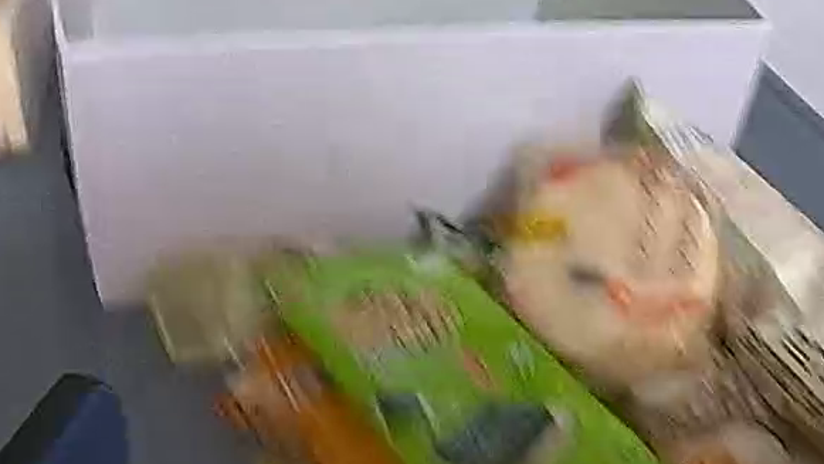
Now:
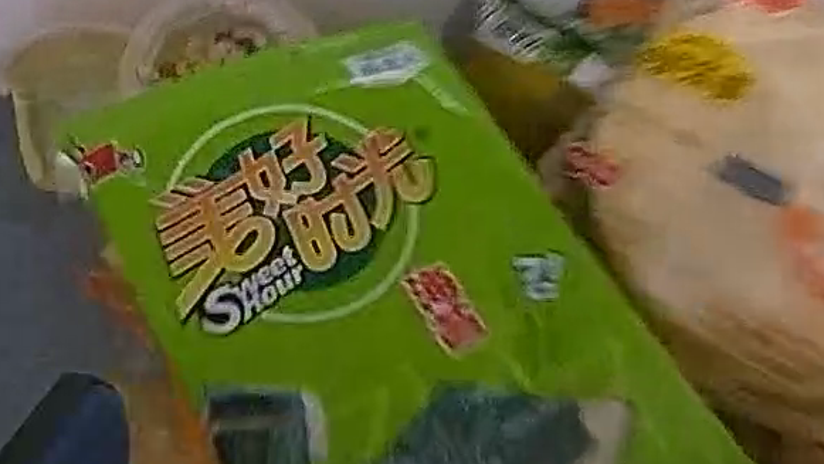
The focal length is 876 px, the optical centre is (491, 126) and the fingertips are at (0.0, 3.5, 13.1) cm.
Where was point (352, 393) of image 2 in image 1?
[443, 402]
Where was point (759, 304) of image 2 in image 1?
[607, 334]
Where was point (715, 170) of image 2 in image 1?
[567, 276]
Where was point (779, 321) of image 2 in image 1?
[621, 347]
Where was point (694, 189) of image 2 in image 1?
[560, 290]
